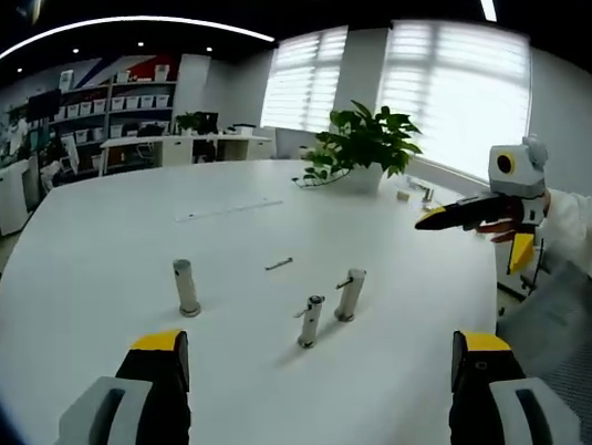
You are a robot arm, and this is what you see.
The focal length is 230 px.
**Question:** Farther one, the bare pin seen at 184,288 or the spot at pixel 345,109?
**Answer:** the spot at pixel 345,109

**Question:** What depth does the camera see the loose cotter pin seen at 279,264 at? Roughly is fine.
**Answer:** 357 millimeters

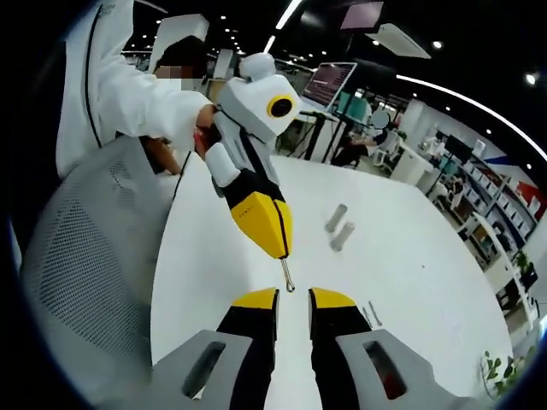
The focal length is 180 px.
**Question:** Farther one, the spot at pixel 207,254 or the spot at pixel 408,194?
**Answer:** the spot at pixel 408,194

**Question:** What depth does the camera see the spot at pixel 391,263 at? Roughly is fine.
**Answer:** 350 millimeters

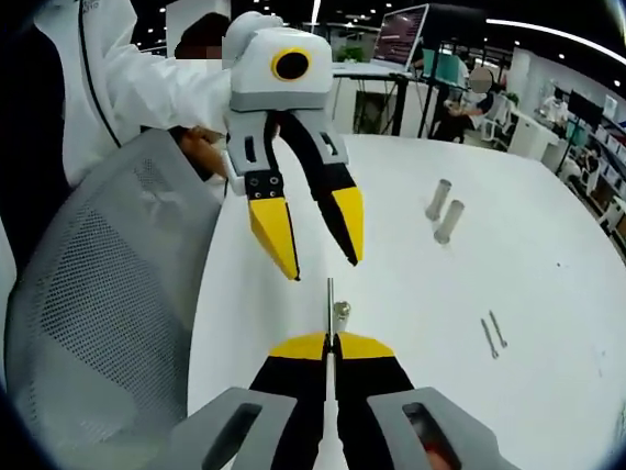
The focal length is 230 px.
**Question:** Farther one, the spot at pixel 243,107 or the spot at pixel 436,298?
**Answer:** the spot at pixel 436,298

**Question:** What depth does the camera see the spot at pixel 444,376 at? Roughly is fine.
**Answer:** 170 millimeters

